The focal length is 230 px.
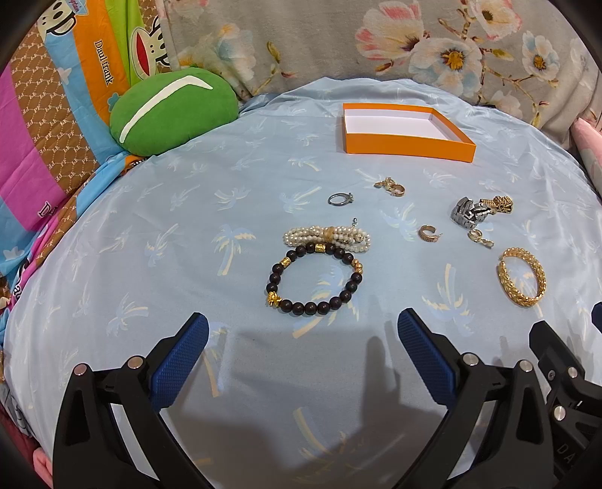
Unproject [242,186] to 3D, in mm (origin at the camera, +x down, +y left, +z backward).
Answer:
(-70, 70, -268)

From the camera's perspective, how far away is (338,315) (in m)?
0.14

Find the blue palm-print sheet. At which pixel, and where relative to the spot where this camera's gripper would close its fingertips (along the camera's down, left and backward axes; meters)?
(151, 233), offset (-0.047, 0.172, -0.095)

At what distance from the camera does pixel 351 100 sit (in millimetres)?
472

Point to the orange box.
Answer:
(406, 134)

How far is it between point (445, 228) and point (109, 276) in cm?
34.4

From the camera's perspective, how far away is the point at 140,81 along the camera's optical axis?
1.370 feet

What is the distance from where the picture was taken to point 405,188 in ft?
0.76

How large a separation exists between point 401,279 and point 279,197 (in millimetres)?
150

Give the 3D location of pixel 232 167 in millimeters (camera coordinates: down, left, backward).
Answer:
(-111, 99, -311)

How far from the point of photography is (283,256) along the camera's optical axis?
181 millimetres

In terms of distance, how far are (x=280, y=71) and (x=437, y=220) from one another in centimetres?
57.9

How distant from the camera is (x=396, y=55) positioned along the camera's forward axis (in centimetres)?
40.0

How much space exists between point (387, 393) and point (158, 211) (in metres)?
0.31

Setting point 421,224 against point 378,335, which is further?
point 421,224

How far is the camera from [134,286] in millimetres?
173

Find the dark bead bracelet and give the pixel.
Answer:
(314, 278)

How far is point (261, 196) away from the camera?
246mm

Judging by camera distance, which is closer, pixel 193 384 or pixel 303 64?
pixel 193 384

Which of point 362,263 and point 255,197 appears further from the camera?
point 255,197
